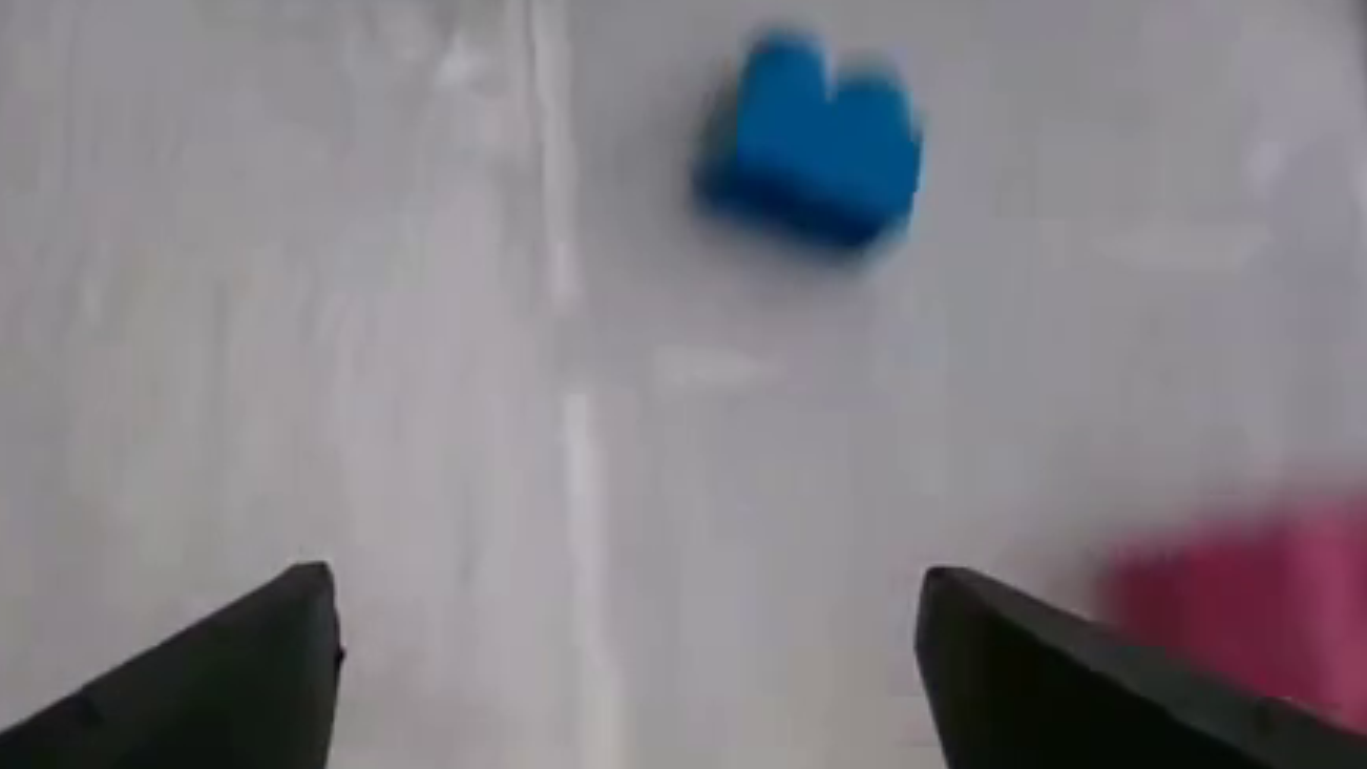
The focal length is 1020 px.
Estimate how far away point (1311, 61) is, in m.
0.429
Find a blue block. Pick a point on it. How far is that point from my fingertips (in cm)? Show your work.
Where the fingertips would meet: pixel (634, 631), depth ≈ 10.9 cm
Blue block: pixel (811, 143), depth ≈ 31.8 cm
Forward = object depth - fingertip depth = 31.8 - 10.9 = 20.9 cm
Right of the fingertips ≈ 7.6 cm
Down from the fingertips ≈ -11.7 cm
Total distance = √(forward² + right² + down²) = √(20.9² + 7.6² + (-11.7)²) = 25.1 cm
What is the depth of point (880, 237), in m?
0.337
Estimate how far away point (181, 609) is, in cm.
27.8
